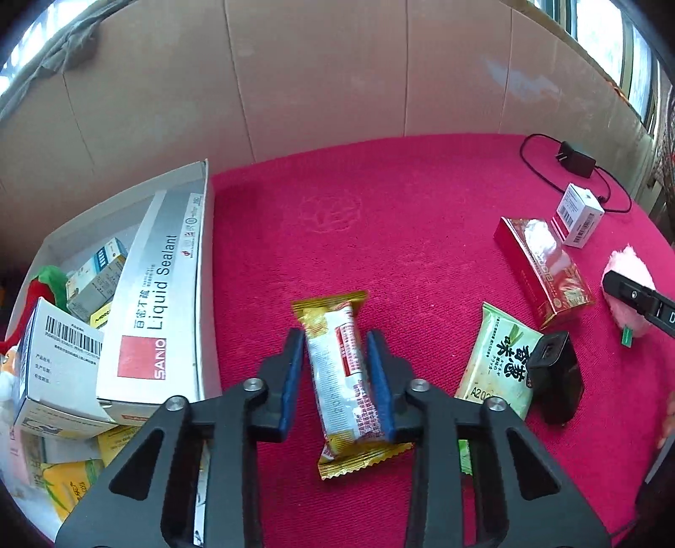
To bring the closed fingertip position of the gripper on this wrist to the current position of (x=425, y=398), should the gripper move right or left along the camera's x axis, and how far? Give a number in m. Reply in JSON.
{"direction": "right", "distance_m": 0.028}

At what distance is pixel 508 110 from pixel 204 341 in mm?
510

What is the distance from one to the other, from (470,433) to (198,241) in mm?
158

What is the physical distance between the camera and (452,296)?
150 millimetres

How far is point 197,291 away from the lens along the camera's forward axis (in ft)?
0.370

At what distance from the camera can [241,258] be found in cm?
18.0

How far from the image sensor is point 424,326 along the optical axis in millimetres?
139

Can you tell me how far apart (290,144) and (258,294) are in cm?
20.2

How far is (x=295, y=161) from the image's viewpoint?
0.887ft

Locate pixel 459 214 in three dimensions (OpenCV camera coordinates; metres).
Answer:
(0.107, -0.052, 0.199)

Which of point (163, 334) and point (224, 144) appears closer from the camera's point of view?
point (163, 334)

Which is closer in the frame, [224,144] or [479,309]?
[479,309]

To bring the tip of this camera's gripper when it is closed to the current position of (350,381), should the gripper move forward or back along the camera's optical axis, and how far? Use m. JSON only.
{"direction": "back", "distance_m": 0.031}

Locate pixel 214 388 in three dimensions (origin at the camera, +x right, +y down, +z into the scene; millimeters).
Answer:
(-54, 50, 100)

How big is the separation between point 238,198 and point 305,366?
17.6 centimetres

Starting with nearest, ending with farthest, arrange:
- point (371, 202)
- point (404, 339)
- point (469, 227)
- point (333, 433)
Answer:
1. point (333, 433)
2. point (404, 339)
3. point (469, 227)
4. point (371, 202)

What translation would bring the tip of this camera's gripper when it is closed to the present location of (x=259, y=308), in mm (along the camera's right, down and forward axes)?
(-45, -15, 23)

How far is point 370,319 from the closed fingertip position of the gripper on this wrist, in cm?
2.7

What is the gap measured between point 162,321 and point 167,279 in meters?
0.026

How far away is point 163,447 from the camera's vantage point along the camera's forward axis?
4.6cm

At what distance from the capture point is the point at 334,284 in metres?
0.161

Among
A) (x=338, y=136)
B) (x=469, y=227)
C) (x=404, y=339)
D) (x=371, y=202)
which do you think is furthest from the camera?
(x=338, y=136)

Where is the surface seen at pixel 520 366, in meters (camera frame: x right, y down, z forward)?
(0.098, 0.048, 0.105)

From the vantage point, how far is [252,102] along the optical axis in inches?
8.75

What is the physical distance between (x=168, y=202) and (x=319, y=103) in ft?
0.642

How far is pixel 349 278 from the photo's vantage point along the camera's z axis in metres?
0.164

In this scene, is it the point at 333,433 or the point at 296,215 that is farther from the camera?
the point at 296,215
